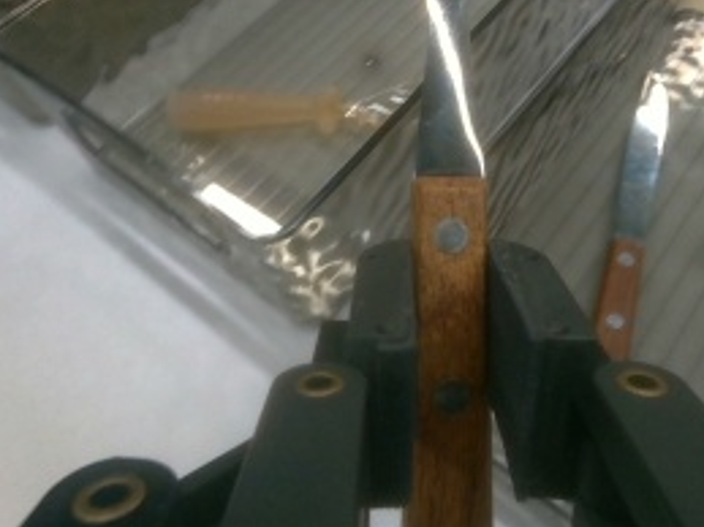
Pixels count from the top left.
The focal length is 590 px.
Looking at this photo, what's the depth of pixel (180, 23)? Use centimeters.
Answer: 29.1
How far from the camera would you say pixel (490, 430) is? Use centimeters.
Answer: 8.6
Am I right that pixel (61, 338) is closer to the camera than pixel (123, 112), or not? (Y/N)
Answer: Y
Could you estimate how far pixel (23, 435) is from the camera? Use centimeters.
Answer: 23.6
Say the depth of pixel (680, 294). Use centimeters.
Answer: 22.3
